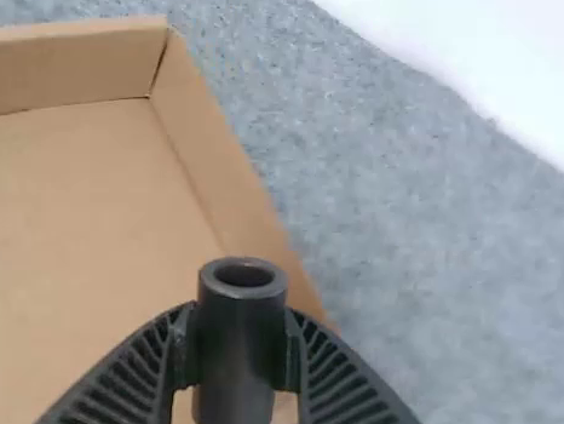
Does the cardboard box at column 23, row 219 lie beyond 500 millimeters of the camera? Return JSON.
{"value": false}

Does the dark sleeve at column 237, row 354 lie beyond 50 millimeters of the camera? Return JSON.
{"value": true}

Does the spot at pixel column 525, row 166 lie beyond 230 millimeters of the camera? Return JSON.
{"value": true}

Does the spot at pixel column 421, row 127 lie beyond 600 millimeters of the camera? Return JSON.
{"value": false}

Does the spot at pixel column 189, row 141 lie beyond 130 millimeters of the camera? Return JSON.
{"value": true}

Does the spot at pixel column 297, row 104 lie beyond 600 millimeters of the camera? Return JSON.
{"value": false}

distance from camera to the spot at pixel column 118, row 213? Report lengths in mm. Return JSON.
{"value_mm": 219}

